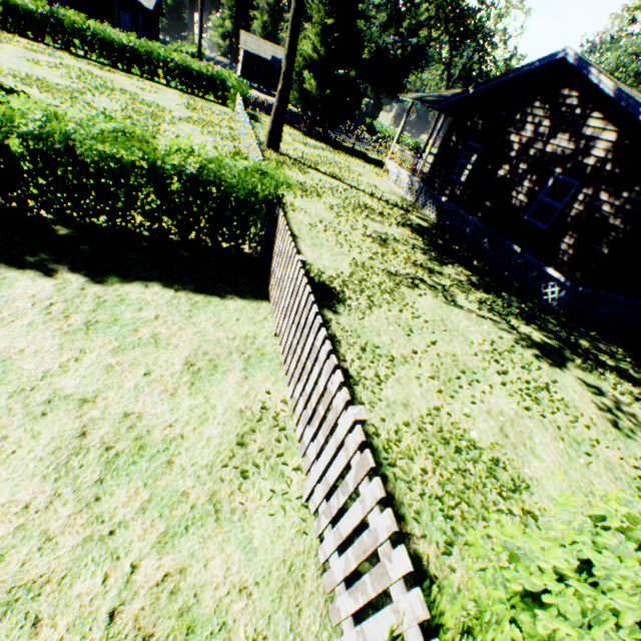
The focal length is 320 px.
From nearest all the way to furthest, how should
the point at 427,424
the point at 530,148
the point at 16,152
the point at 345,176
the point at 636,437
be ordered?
the point at 427,424, the point at 16,152, the point at 636,437, the point at 530,148, the point at 345,176

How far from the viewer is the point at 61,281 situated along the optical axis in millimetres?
4555

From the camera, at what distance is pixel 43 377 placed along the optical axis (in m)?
3.38

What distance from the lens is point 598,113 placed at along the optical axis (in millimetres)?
9664

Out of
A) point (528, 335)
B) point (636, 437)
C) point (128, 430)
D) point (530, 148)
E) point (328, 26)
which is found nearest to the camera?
point (128, 430)

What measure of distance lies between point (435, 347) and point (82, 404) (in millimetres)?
5664

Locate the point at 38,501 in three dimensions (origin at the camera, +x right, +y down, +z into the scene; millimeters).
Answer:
(-2258, 1448, 2566)

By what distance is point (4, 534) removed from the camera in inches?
92.7

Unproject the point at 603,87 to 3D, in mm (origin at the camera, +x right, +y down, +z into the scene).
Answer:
(8076, -6647, 9148)

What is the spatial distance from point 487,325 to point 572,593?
737 cm

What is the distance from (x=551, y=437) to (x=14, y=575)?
668 cm

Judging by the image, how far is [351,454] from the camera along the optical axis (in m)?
2.42

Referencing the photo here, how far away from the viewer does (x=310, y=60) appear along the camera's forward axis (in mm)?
24125

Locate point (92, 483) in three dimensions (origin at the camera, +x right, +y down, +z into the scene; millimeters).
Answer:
(-1973, 1409, 2775)

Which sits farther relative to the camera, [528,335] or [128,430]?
[528,335]

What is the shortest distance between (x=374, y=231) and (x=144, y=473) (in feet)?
33.0

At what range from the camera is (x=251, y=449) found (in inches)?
137

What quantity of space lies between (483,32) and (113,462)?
58.6 meters

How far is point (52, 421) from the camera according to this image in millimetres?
3068

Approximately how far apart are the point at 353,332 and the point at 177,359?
3.02m

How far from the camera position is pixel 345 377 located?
4859mm

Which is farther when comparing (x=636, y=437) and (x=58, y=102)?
(x=58, y=102)

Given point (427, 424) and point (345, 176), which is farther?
point (345, 176)
